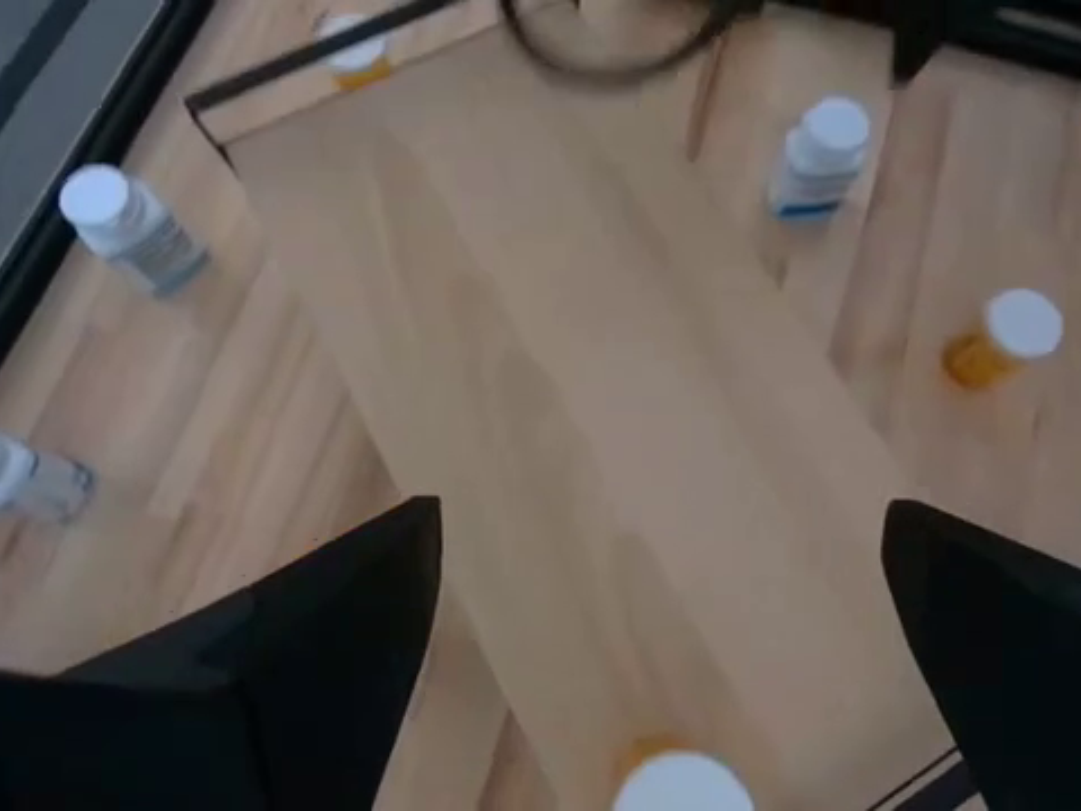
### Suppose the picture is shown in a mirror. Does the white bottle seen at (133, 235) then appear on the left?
No

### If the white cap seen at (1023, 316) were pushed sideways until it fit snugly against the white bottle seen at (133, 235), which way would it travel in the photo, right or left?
Left

